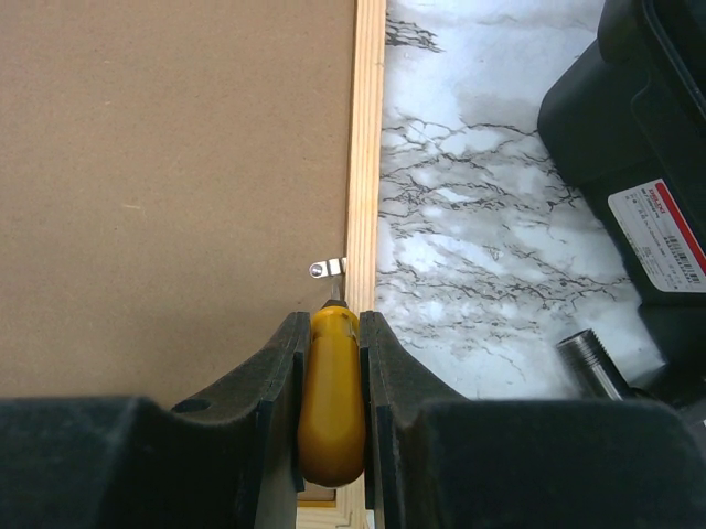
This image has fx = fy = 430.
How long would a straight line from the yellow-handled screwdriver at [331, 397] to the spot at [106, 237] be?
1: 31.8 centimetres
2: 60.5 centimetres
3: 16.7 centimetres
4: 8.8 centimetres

3

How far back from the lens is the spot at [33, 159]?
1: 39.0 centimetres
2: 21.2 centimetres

2

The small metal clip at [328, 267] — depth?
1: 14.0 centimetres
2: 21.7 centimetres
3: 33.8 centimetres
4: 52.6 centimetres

2

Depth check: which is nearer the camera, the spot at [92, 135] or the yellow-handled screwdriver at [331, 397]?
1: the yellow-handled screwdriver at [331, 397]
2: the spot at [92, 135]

1

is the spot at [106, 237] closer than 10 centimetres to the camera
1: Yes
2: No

2

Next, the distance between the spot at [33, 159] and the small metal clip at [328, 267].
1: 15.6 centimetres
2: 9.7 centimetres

1

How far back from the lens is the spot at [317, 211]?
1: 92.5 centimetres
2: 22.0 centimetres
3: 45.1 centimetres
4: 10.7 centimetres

2

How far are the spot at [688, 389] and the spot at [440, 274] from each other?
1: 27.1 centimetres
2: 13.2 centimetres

2

